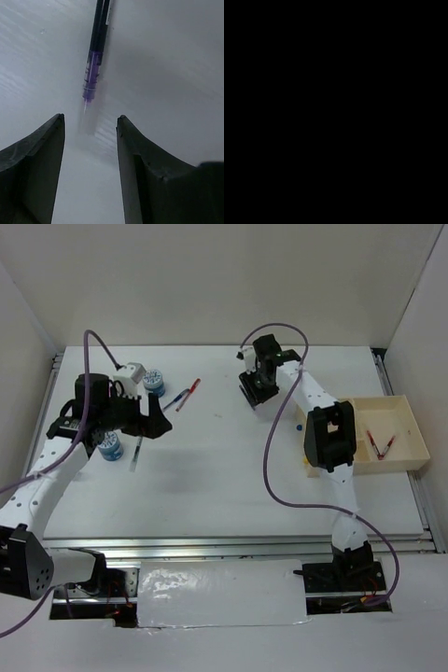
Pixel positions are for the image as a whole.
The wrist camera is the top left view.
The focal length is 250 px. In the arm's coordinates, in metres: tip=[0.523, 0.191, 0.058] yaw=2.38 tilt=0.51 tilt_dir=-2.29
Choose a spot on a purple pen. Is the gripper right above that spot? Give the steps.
Purple pen: pixel (99, 33)
Going straight down, the gripper lands at: (92, 99)
Error right in the image ≈ 0.005 m
Error up in the image ≈ 0.048 m
Image right, in the arm's axes = (cos(yaw), sin(yaw)) = (cos(2.38), sin(2.38)) = (-0.724, 0.690)
Image up, in the arm's axes = (-sin(yaw), cos(yaw)) = (-0.690, -0.724)
Move = error right * image right + error up * image up = 0.005 * (-0.724, 0.690) + 0.048 * (-0.690, -0.724) = (-0.037, -0.031) m
New position = tip + move = (0.523, 0.191) + (-0.037, -0.031) = (0.486, 0.160) m
Distance to move = sqrt((-0.037)^2 + (-0.031)^2) = 0.048 m
Lined up (within 0.02 m)? 0.048 >= 0.02, so no
